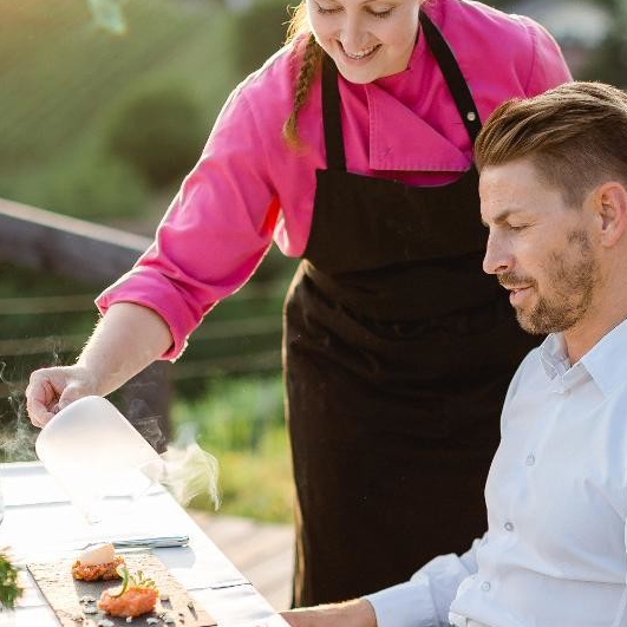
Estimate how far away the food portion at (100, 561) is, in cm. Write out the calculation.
Opposite edges: (72, 563), (123, 563)
Physical span across the view ≈ 5.7 cm
Apparent span = 123 − 72 = 51 px
Focal length ≈ 1340 px
Distance = focal length × physical span / apparent span = 1340 × 5.7 / 51 = 149.8 cm
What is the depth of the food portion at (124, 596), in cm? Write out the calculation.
Opposite edges: (107, 588), (151, 615)
Physical span across the view ≈ 5.3 cm
Apparent span = √((151 − 107)² + (615 − 588)²) = 52 px
Distance = focal length × physical span / apparent span = 1340 × 5.3 / 52 = 136.6 cm
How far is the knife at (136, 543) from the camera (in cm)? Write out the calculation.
Opposite edges: (85, 545), (189, 541)
Physical span across the view ≈ 12.9 cm
Apparent span = √((189 − 85)² + (545 − 541)²) = 104 px
Distance = focal length × physical span / apparent span = 1340 × 12.9 / 104 = 166.2 cm
